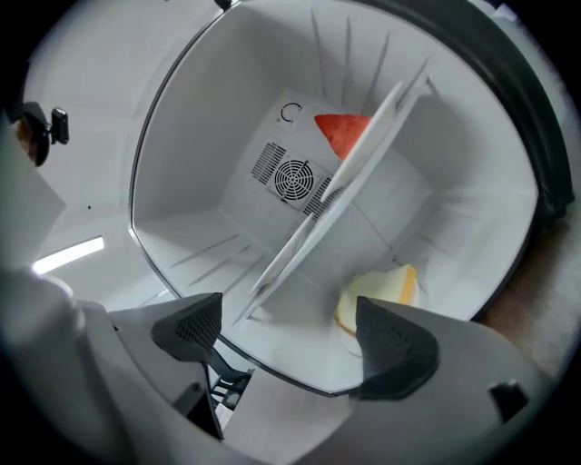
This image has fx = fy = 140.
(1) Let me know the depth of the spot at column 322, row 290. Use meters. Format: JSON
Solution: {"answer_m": 0.317}
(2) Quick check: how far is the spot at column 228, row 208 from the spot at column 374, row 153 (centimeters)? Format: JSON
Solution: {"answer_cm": 33.1}
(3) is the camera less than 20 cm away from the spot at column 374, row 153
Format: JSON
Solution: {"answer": true}
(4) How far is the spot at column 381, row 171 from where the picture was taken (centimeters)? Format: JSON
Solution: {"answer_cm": 22.5}
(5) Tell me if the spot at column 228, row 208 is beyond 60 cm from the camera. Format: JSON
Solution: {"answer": false}
